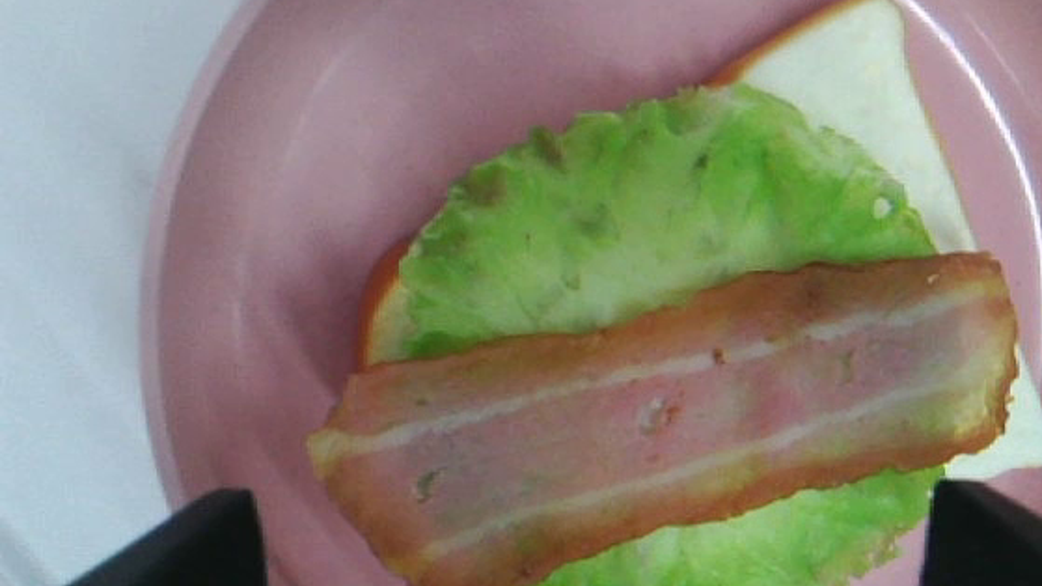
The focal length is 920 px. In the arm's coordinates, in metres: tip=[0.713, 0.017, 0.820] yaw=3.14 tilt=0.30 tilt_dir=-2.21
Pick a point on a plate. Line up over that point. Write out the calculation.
Plate: at (420, 30)
Where the gripper would land: (539, 449)
Offset right in the image ≈ -0.020 m
Offset up in the image ≈ 0.078 m
Image right, in the arm's axes = (cos(yaw), sin(yaw)) = (cos(3.14), sin(3.14)) = (-1.000, 0.002)
Image up, in the arm's axes = (-sin(yaw), cos(yaw)) = (-0.002, -1.000)
Move = offset right × image right + offset up × image up = -0.020 × (-1.000, 0.002) + 0.078 × (-0.002, -1.000) = (0.020, -0.078) m
New position = tip + move = (0.713, 0.017) + (0.020, -0.078) = (0.733, -0.061) m
Distance to move = √(0.020² + (-0.078)²) = 0.081 m
Lined up to begin with (within 0.02 m)? 0.081 ≥ 0.02, so no
